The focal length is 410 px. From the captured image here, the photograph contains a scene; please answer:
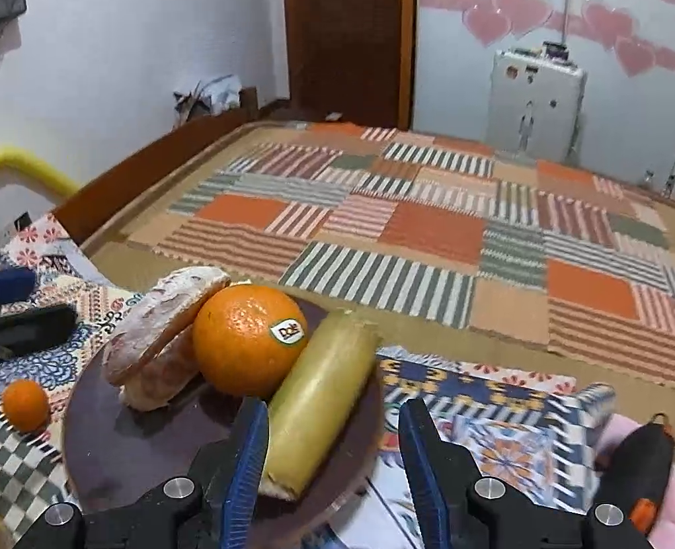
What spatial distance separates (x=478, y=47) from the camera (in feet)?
5.376

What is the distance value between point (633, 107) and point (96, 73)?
2.333 m

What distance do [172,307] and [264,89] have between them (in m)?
2.705

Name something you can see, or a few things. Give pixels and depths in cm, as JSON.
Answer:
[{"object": "peeled pomelo wedge", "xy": [164, 337], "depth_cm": 20.3}, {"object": "dark round plate", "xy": [124, 450], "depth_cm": 20.0}, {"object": "sticker", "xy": [288, 331], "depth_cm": 21.5}]

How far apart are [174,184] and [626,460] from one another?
1.045 m

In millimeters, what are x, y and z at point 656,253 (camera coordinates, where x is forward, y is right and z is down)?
(721, 724, -67)

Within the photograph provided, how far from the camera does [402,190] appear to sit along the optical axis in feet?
2.912

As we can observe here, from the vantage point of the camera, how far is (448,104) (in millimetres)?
1858

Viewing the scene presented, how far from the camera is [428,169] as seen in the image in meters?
0.980

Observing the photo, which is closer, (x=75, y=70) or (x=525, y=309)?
(x=525, y=309)

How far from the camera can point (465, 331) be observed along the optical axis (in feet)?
1.787

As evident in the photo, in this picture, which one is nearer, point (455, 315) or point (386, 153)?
point (455, 315)

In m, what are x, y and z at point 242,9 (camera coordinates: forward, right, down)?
(2.056, -0.558, -1.621)

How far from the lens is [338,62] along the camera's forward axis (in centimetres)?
246.2

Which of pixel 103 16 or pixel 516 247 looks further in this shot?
pixel 103 16

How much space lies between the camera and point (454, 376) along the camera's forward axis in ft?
0.847

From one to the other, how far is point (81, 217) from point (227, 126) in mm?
615

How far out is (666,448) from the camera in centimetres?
27.4
